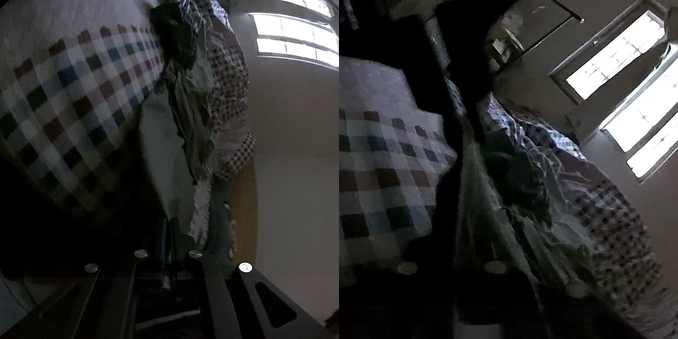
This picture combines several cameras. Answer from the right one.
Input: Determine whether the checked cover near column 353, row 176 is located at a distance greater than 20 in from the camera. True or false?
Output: false
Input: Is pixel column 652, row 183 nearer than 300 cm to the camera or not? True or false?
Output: true
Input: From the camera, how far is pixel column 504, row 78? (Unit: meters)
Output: about 1.771 m
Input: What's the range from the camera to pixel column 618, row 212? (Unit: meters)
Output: about 1.076 m
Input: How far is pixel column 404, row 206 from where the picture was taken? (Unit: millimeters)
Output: about 246 mm
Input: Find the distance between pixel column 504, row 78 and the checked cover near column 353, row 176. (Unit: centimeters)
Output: about 168.2 cm
